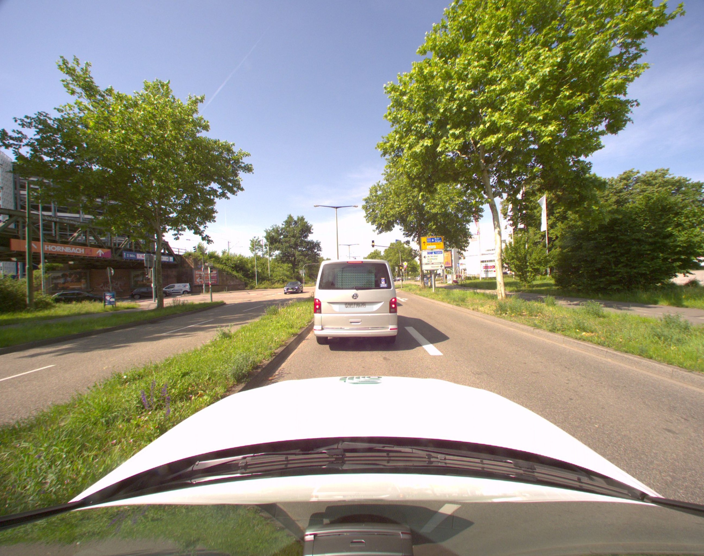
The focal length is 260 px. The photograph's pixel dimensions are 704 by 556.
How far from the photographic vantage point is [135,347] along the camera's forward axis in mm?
6858

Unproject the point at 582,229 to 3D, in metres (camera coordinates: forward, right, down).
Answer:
(15.83, 13.56, -2.79)

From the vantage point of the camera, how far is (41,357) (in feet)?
21.0

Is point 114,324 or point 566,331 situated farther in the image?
point 114,324

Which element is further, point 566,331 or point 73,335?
point 73,335

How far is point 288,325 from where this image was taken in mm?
7073

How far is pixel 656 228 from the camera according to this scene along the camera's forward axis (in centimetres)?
1267

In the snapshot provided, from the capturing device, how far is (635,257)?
43.6 feet

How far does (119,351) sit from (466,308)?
38.5ft

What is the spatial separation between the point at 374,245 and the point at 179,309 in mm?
21479

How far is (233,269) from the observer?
168 feet

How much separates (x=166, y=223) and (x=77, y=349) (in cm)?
1364

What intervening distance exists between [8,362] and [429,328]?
34.4ft

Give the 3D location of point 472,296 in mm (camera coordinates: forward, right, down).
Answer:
(16717, 7343, 1245)

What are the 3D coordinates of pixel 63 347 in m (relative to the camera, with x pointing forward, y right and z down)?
(7.51, -8.35, 2.00)

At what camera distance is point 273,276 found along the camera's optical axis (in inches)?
2305

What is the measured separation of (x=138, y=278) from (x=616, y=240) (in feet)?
179

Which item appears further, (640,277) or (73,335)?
(640,277)

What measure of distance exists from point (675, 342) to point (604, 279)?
1094cm

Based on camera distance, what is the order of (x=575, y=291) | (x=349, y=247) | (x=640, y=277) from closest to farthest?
(x=640, y=277) → (x=575, y=291) → (x=349, y=247)

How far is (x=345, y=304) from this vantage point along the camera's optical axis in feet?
18.3

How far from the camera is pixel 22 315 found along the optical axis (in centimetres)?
1537

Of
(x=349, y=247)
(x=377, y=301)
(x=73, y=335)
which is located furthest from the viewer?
(x=349, y=247)
